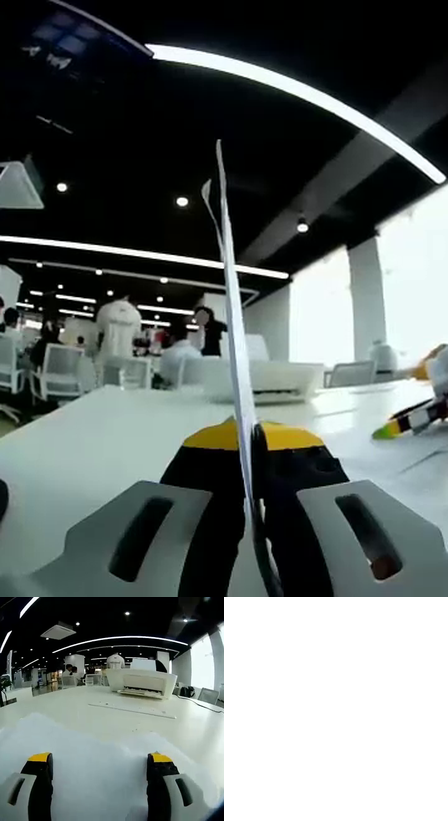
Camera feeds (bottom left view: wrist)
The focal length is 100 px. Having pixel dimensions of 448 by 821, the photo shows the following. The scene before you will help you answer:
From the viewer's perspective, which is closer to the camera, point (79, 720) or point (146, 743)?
point (146, 743)

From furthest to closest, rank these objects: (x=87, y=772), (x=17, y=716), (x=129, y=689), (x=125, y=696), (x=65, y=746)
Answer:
(x=129, y=689) > (x=125, y=696) > (x=17, y=716) > (x=65, y=746) > (x=87, y=772)

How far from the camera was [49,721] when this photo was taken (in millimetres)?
202

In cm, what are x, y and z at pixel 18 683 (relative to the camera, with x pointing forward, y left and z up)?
(223.4, 330.0, 93.8)

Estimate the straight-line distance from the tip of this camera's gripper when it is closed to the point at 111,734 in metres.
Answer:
0.048

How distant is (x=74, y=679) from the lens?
2.657m

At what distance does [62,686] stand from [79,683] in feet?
1.856

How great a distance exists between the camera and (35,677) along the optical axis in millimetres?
3916

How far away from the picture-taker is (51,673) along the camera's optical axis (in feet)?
13.714

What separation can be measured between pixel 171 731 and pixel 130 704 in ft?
0.649

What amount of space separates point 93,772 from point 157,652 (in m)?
6.106

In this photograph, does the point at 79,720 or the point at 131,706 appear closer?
the point at 79,720

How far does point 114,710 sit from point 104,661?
19.007 ft

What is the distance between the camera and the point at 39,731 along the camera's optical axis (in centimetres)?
15.7

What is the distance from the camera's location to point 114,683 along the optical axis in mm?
614

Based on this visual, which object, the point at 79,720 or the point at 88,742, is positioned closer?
the point at 88,742

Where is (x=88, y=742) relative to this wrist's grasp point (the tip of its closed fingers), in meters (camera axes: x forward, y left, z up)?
(0.020, 0.033, 0.003)

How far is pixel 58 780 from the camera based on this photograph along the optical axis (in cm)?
7.4

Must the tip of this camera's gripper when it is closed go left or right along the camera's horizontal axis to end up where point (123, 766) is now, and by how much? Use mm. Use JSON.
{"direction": "right", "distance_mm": 21}

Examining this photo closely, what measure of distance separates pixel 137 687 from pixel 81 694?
346mm

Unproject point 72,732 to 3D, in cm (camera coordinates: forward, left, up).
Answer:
(17.3, 7.3, -4.4)

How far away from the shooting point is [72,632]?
91.56 inches

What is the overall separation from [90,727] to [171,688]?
0.494m

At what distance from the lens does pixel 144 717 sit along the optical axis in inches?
10.13

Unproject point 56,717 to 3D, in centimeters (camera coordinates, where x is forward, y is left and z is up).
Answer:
(23.0, 14.7, -2.2)

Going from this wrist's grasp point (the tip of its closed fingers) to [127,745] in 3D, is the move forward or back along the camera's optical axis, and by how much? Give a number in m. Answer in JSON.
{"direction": "forward", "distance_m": 0.021}

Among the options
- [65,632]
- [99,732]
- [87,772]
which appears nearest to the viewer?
[87,772]
